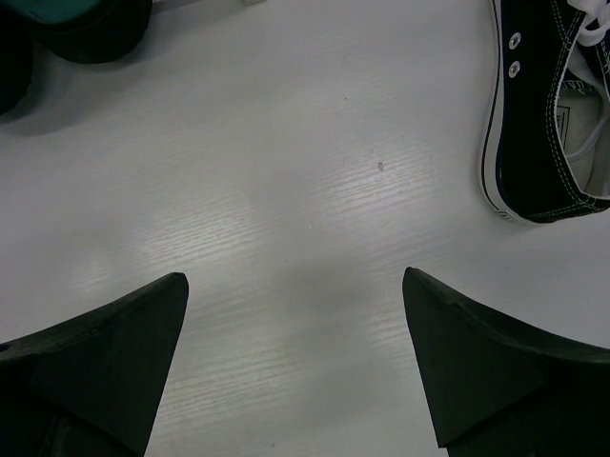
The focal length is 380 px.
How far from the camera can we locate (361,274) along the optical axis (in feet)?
0.826

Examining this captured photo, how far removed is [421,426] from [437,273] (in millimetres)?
102

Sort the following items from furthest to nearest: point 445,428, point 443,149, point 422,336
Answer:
1. point 443,149
2. point 422,336
3. point 445,428

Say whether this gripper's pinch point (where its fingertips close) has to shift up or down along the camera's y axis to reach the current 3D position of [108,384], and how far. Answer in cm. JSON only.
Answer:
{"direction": "down", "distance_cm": 1.8}

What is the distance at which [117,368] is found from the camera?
0.095 m

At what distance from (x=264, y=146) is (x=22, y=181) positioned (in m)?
0.173

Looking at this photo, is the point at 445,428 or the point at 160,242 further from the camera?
the point at 160,242

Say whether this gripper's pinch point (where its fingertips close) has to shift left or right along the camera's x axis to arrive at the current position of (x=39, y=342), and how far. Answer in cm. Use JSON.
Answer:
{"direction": "left", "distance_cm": 5.2}

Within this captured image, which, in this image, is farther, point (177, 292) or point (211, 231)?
point (211, 231)

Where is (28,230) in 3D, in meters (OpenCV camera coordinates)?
(-0.196, 0.000, 0.261)

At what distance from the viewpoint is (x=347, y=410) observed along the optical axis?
0.822ft

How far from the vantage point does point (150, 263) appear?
258 mm

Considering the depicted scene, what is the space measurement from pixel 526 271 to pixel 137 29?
11.47 inches

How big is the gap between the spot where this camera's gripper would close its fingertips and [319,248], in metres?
0.105

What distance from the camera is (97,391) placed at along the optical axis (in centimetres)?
8.6

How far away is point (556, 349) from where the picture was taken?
0.230 ft

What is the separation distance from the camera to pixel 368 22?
25.5 centimetres

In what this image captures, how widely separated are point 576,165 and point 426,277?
14.7 centimetres

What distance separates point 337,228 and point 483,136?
11.5cm

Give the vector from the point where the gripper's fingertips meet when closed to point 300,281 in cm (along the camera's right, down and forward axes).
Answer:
(0.1, 1.4, 10.4)

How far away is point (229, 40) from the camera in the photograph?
0.848 feet

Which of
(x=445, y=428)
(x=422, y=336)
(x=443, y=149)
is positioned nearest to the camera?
(x=445, y=428)

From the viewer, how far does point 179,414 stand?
25.5cm

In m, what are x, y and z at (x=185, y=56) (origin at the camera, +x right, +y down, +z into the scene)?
(-0.084, -0.121, 0.259)

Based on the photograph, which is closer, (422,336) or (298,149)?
(422,336)

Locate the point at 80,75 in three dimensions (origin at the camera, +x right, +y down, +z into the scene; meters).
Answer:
(-0.159, -0.109, 0.262)

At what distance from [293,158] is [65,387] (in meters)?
0.201
